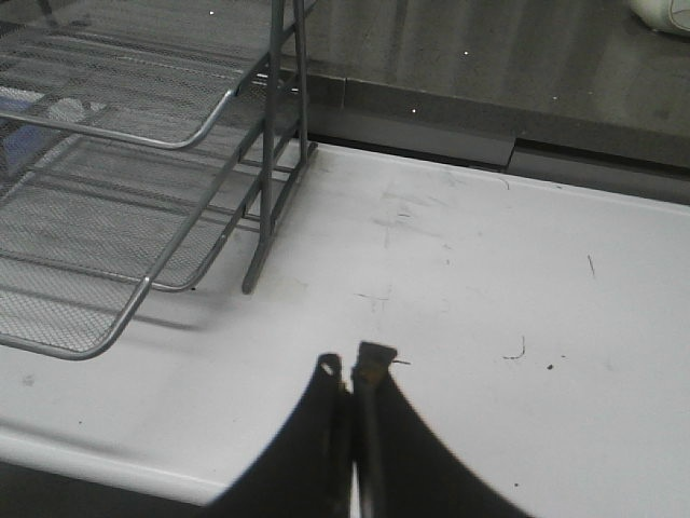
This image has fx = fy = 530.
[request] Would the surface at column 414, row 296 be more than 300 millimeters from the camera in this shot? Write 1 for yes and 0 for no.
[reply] 1
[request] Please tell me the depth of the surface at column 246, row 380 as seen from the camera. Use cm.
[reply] 41.8
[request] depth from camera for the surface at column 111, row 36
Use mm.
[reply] 526
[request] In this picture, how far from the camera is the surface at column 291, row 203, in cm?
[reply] 60.6
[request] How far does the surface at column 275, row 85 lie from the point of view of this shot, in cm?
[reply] 44.8
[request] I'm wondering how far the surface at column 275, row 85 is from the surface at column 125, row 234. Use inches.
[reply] 8.6
